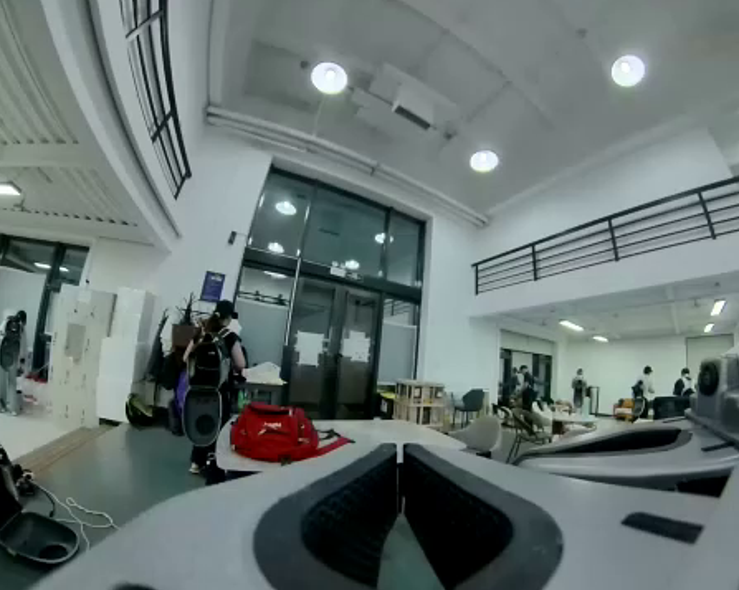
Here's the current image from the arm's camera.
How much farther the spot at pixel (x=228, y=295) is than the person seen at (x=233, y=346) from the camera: 1.57 meters.
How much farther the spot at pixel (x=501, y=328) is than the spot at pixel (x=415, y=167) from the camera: 0.93 meters.
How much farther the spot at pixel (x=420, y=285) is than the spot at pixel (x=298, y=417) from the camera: 4.20 meters.
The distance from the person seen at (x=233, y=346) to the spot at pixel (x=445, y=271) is 4.38 meters.
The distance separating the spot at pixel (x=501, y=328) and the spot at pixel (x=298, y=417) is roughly 5.95 meters.
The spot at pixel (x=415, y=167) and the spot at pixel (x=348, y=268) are 2.48 meters apart.
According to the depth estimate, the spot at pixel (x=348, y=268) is 4.59 meters from the camera.
